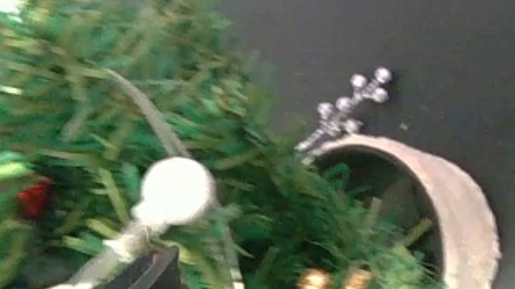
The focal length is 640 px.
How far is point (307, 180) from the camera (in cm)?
20.4
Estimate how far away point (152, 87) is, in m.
0.177
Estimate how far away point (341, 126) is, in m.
0.389
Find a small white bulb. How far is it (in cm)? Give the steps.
Pixel: (178, 186)
Opposite edges: (166, 226), (187, 159)
Apparent size = sqrt((187 - 166)**2 + (226 - 159)**2) = 70 px
Physical size ~ 1.6 cm
Depth = focal length * physical size / apparent size = 640 * 1.6 / 70 = 14.6 cm
